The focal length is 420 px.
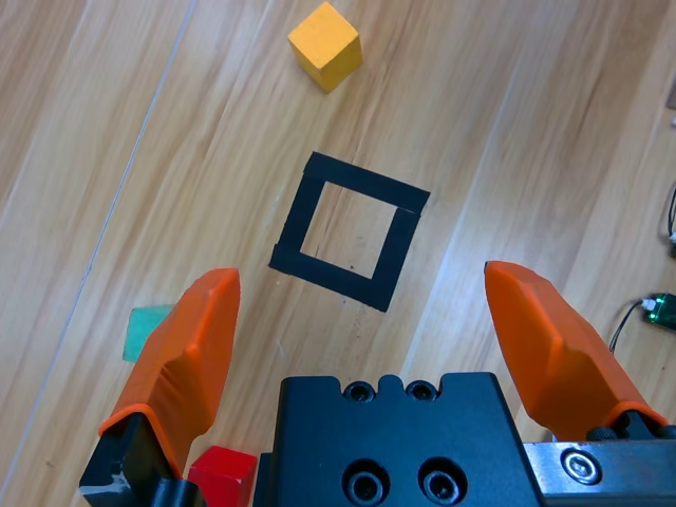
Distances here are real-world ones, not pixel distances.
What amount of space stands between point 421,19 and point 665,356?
12.60 inches

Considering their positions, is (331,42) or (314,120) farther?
(314,120)

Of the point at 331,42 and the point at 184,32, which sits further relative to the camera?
the point at 184,32

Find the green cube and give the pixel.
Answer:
(149, 331)

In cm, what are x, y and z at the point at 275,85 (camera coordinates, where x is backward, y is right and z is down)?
(-35.3, -5.3, -14.7)

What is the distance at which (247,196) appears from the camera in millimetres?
350

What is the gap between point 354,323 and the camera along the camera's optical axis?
0.331 metres

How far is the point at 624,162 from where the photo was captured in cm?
31.2

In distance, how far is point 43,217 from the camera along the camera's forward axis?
0.374 meters

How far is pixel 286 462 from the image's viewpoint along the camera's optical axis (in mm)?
66

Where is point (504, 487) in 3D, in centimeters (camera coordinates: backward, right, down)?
(-6.2, 2.5, 3.5)

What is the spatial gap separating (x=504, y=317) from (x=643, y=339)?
0.835ft

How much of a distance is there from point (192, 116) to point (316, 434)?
351 millimetres

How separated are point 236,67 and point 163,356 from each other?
32.9 cm

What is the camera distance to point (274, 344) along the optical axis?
1.110 ft

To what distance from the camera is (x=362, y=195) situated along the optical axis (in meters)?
0.337

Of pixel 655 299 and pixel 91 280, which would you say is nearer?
pixel 655 299

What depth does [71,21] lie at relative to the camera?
383 millimetres
